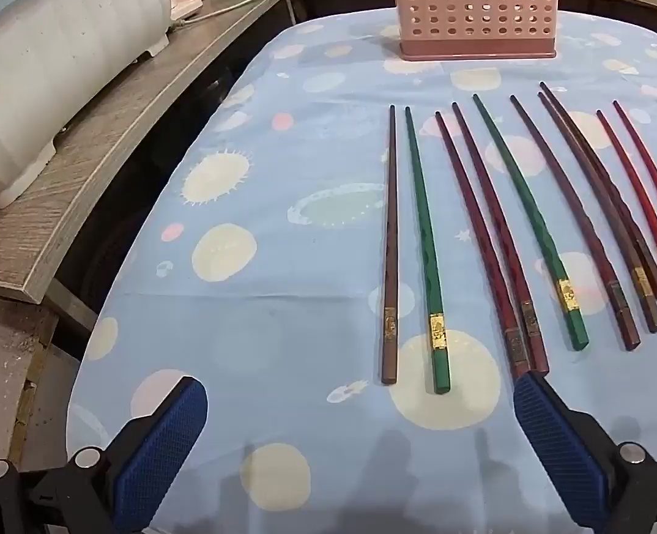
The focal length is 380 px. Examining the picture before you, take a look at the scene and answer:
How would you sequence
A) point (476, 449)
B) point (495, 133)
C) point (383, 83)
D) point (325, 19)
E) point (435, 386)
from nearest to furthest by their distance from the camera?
point (476, 449)
point (435, 386)
point (495, 133)
point (383, 83)
point (325, 19)

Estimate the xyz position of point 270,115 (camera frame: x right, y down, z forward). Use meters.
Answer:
(-0.058, -0.147, 0.342)

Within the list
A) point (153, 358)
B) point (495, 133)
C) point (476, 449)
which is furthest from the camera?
point (495, 133)

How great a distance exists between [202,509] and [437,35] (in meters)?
0.446

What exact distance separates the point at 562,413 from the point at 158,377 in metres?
0.206

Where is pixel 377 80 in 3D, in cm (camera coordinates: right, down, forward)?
(4.7, -18.8, 34.4)

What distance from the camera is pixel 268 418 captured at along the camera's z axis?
0.575ft

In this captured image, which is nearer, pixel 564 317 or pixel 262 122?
pixel 564 317

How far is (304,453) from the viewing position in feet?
0.528

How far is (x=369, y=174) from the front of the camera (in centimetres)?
26.2

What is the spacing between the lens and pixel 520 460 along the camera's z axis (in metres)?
0.134

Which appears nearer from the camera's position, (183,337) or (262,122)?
(183,337)

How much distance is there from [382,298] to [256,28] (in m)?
0.649

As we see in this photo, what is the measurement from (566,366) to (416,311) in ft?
0.274

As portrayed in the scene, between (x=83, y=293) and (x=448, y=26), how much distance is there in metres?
0.658

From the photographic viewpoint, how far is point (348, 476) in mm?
150

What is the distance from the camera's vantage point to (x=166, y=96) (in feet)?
1.025

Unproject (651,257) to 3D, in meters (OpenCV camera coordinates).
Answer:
(0.193, -0.006, 0.164)

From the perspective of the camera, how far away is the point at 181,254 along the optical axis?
10.15 inches

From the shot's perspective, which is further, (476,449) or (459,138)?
(459,138)

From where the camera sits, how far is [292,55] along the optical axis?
16.96 inches

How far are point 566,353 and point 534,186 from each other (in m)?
0.120

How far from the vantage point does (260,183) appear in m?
0.284
